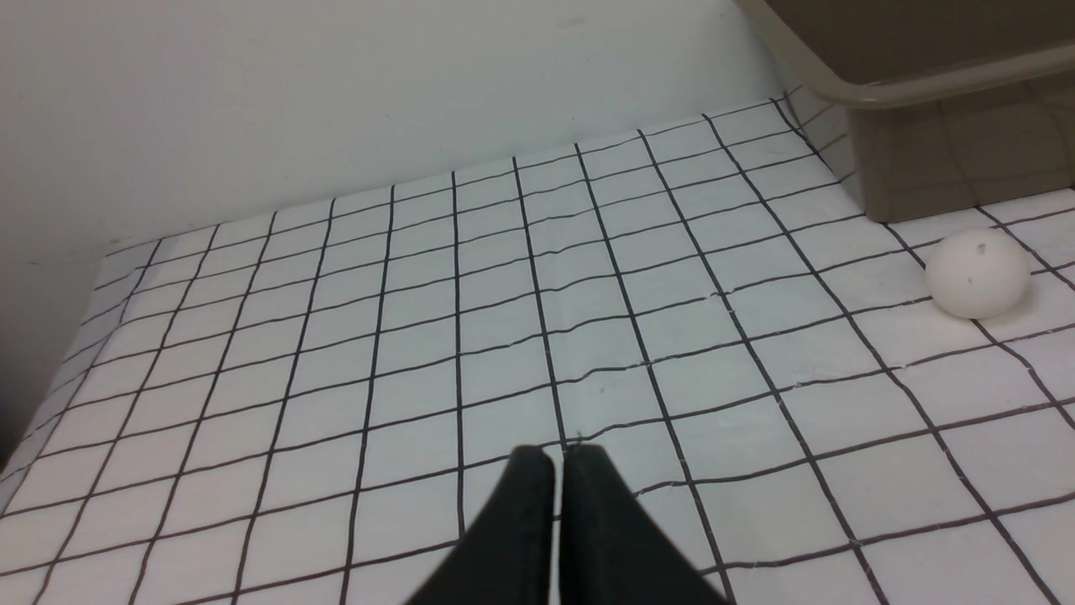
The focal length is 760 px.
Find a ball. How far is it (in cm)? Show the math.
Position in the image: (979, 263)
Edge pixels: (971, 231), (984, 318)
Size in the image = √((984 - 971)² + (318 - 231)²) = 88 px
Actual size ≈ 3.9 cm
Distance from the camera = focal length × actual size / size in the image = 760 × 3.9 / 88 = 33.7 cm
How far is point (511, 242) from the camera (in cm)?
49.5
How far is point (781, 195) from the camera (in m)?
0.467
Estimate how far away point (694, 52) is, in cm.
55.5
